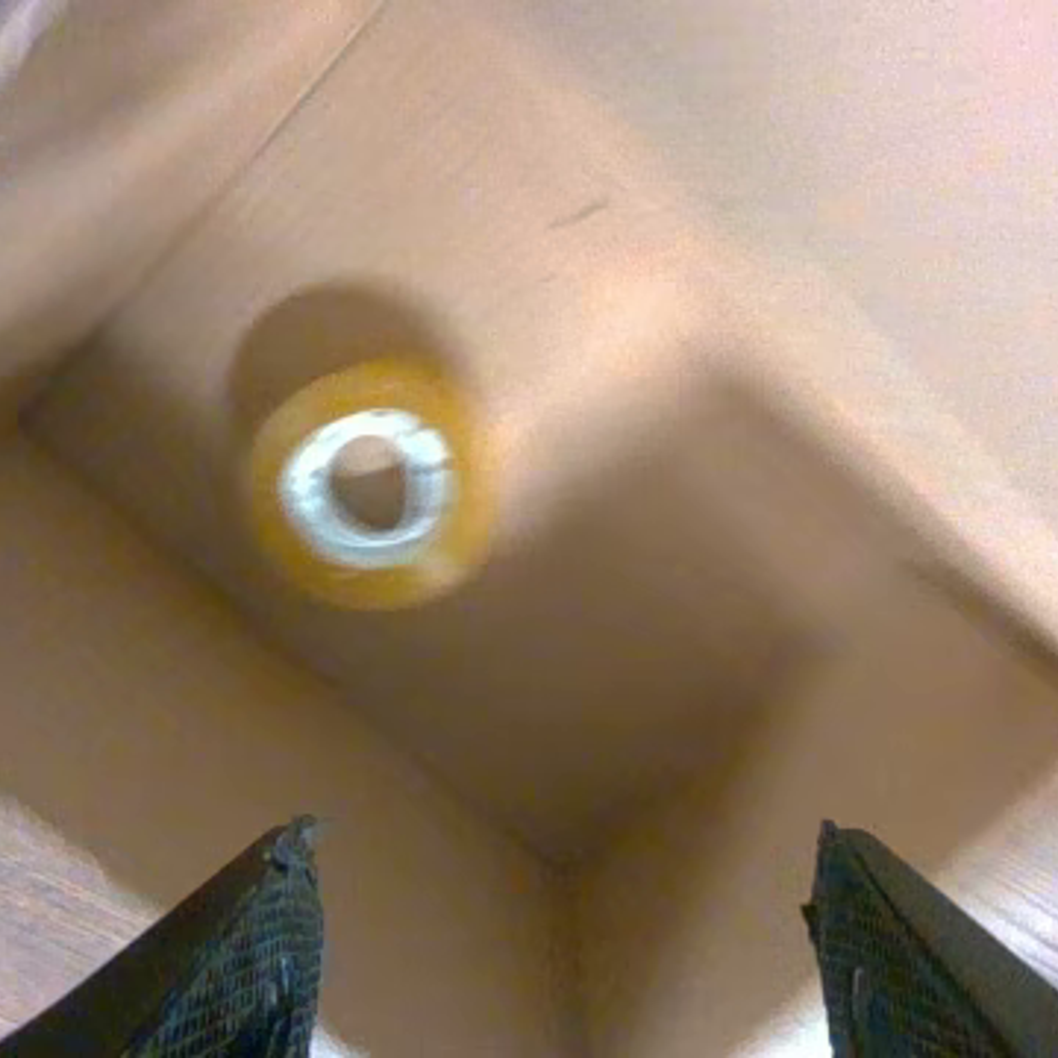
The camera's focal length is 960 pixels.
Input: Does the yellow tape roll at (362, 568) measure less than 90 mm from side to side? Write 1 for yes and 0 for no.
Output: 1
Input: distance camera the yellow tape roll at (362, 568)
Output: Looks like 8.7 in.
